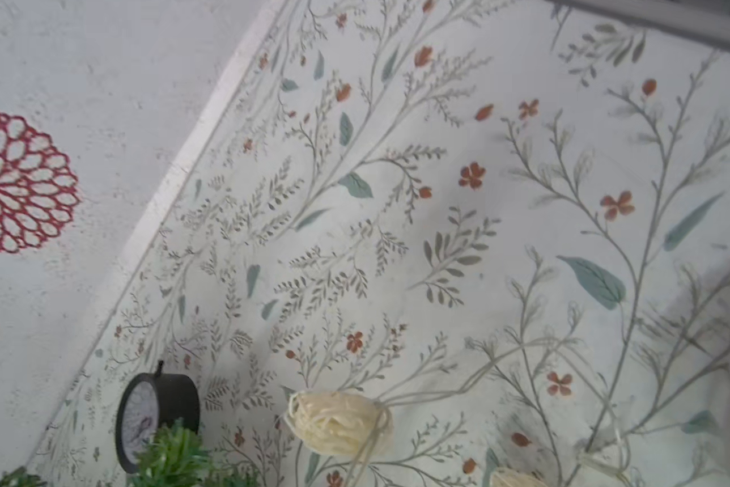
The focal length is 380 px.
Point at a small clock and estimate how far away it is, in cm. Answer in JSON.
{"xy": [160, 398], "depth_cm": 34.6}
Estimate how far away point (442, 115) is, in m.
0.261
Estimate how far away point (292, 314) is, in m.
0.315
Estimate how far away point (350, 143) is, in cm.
31.1
